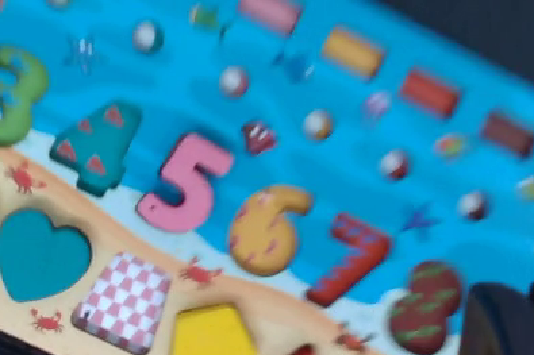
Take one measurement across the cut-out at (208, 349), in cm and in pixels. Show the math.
Actual size ≈ 3.5 cm
Opposite edges: (171, 349), (256, 349)
Size in pixels = 256 - 171 = 85 px
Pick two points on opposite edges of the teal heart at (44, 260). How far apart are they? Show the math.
Actual size ≈ 3.4 cm
Opposite edges: (28, 210), (56, 293)
Size in pixels = sqrt((56 - 28)^2 + (293 - 210)^2) = 88 px
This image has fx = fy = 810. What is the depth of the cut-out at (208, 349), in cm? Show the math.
Depth = focal length * actual size / size in pixels = 810 * 3.5 / 85 = 33.4 cm
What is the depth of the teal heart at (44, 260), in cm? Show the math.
Depth = focal length * actual size / size in pixels = 810 * 3.4 / 88 = 31.3 cm
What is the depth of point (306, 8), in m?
0.339
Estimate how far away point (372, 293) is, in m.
0.340
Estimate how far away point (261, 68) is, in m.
0.335
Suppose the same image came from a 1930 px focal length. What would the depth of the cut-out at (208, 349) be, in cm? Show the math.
Depth = focal length * actual size / size in pixels = 1930 * 3.5 / 85 = 79.5 cm
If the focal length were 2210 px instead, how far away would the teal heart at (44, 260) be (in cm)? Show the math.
Depth = focal length * actual size / size in pixels = 2210 * 3.4 / 88 = 85.4 cm
